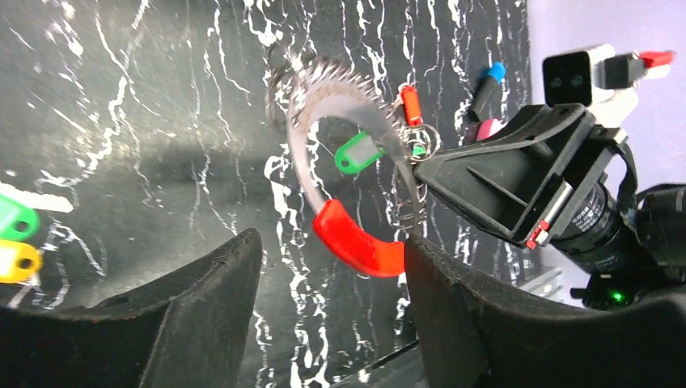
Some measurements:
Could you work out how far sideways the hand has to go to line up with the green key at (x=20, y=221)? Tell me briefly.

From here, 6.7 in to the left.

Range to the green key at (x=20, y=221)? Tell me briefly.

7.4 in or so.

